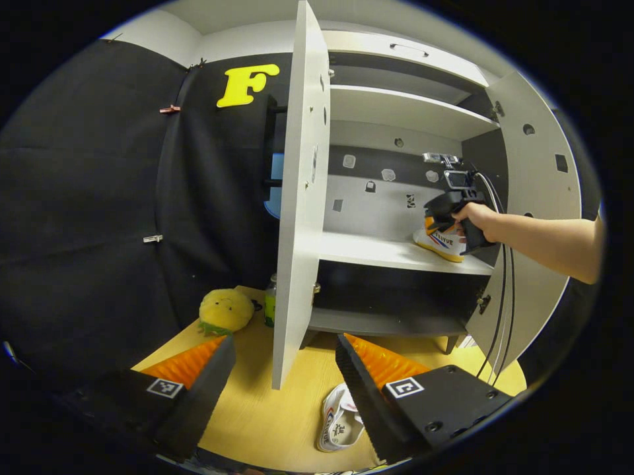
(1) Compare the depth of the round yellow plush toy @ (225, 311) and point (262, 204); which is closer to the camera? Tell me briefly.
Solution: The round yellow plush toy @ (225, 311) is closer to the camera.
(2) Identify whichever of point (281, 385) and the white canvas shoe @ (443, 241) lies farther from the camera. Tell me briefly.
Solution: It would be the white canvas shoe @ (443, 241).
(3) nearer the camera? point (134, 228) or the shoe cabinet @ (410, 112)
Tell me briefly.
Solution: The shoe cabinet @ (410, 112), by the look of it.
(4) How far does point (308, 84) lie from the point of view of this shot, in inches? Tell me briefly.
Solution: I'd estimate 6.4 in.
